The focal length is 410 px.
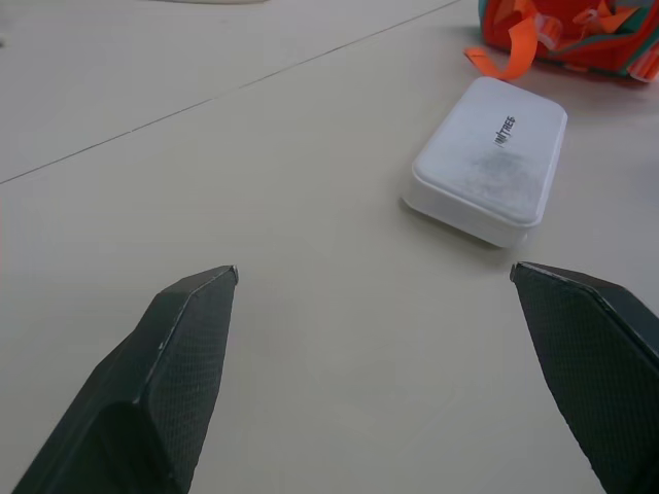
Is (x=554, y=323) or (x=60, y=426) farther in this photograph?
(x=554, y=323)

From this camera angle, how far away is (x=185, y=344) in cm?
6.8

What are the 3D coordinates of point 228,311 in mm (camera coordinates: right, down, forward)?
(-24, 15, 95)

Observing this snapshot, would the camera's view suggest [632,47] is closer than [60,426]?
No

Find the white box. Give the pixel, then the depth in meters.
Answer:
(493, 159), 0.238 meters

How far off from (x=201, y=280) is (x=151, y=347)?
0.026 metres

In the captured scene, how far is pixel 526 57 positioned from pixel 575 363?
383 millimetres

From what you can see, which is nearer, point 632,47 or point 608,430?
point 608,430

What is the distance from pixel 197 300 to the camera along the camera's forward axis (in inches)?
2.96

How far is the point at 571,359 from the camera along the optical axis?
3.03 inches

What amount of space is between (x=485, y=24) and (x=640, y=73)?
15.6cm

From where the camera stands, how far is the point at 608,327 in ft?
0.221

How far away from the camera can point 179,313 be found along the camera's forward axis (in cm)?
6.9

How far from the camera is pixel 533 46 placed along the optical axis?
1.233 feet

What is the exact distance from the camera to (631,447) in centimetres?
6.2

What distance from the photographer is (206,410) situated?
2.97 inches

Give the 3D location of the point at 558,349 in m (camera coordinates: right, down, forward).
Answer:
(0.046, 0.020, 0.081)
